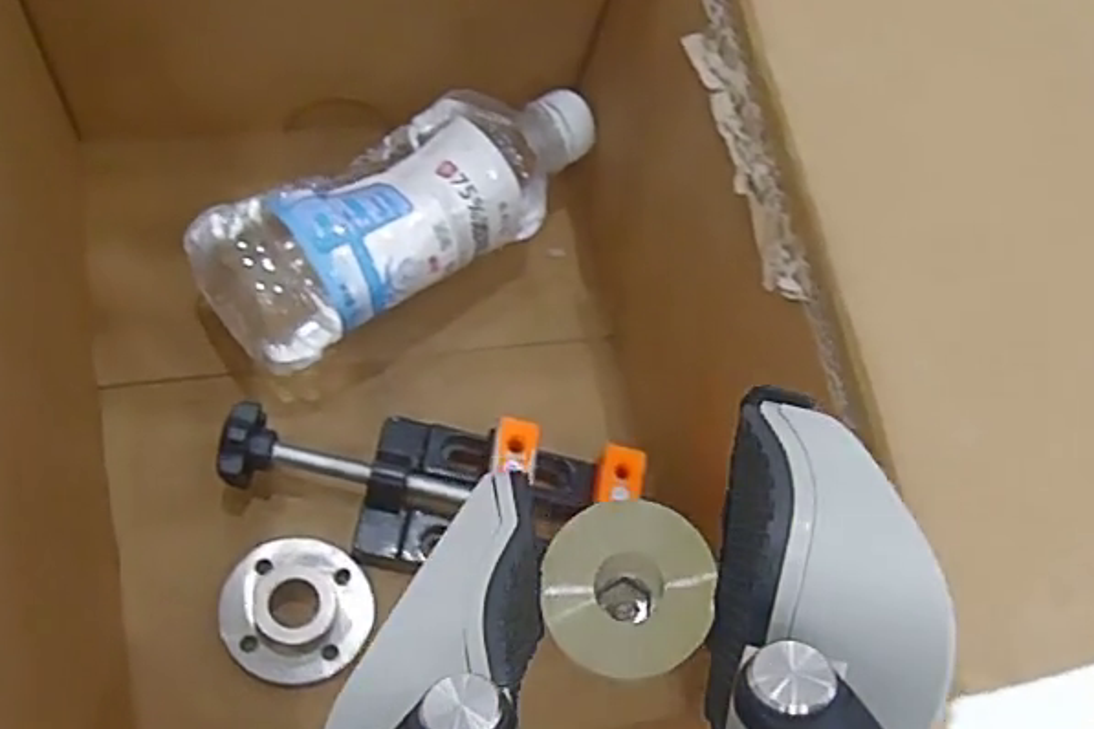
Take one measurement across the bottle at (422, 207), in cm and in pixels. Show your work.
Physical size ≈ 17.4 cm
Edges: (212, 309), (592, 126)
Size in pixels = √((592 − 212)² + (309 − 126)²) = 422 px
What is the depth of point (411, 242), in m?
0.335
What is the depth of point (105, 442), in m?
0.342
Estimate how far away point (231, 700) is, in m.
0.332
